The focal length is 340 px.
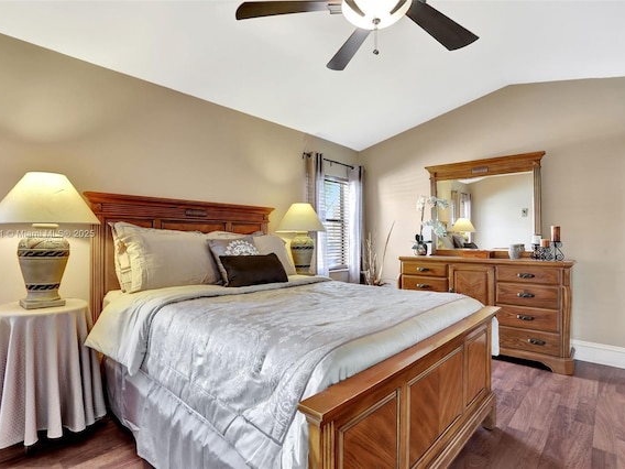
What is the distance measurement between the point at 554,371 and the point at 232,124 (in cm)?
387

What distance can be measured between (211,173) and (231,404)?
2.50 metres

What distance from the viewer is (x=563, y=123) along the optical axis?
137 inches

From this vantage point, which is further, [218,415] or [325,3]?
[325,3]

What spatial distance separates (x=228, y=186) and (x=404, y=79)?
207 cm

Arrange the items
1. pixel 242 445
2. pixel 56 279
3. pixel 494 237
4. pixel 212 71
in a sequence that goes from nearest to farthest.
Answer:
pixel 242 445
pixel 56 279
pixel 212 71
pixel 494 237

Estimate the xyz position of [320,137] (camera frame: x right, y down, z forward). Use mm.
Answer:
(104, -1283, 4433)

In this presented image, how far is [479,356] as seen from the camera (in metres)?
2.04

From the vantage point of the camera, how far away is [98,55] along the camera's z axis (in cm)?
246

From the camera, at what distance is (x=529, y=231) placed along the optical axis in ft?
12.0

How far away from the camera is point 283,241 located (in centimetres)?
324

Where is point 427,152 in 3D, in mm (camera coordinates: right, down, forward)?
(1506, -1077, 4450)

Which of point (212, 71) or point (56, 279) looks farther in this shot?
point (212, 71)

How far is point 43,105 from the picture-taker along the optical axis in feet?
7.67

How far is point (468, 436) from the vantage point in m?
1.82

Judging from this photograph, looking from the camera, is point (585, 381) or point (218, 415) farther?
point (585, 381)

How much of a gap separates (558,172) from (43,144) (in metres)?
4.60

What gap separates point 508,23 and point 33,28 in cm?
335

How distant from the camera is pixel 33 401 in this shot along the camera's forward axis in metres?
1.78

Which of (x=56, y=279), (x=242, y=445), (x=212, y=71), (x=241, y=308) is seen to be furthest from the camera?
(x=212, y=71)

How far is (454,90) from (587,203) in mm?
1745

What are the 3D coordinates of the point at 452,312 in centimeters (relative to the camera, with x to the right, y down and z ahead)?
(76, 42, 185)

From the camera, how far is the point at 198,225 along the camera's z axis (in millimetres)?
3123
